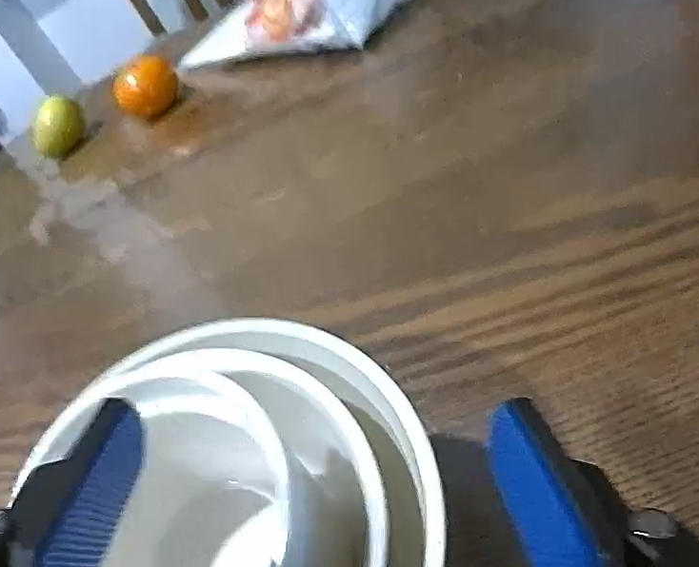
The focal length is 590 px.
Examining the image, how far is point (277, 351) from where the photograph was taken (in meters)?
0.169

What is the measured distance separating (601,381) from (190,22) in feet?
4.775

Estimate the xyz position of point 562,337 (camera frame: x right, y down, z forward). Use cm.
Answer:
(7.8, 2.0, 20.5)

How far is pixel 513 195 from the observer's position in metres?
0.260

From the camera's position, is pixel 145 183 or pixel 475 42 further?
pixel 145 183

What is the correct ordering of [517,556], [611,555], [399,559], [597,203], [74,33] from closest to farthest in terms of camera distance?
[611,555] → [399,559] → [517,556] → [597,203] → [74,33]

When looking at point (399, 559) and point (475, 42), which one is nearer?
point (399, 559)

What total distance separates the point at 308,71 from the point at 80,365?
274mm

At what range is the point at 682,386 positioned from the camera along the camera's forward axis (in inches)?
6.76

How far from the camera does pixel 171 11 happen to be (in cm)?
134.5

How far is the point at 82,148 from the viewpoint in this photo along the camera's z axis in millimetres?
547

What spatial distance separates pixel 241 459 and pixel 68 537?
0.087m

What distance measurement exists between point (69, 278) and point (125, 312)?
0.291 feet

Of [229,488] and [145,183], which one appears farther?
[145,183]

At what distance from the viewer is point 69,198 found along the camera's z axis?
0.477m

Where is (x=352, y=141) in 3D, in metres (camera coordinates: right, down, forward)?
(0.002, -0.084, 0.342)

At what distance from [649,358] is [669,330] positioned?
0.013 metres

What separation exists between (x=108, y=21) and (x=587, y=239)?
4.964 ft

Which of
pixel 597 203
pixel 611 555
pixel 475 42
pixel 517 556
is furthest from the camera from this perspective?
pixel 475 42

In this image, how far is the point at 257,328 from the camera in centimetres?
16.9

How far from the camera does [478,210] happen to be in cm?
26.3

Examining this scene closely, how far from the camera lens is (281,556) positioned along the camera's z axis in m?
0.110

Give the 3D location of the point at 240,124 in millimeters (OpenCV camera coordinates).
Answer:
(-81, -118, 420)
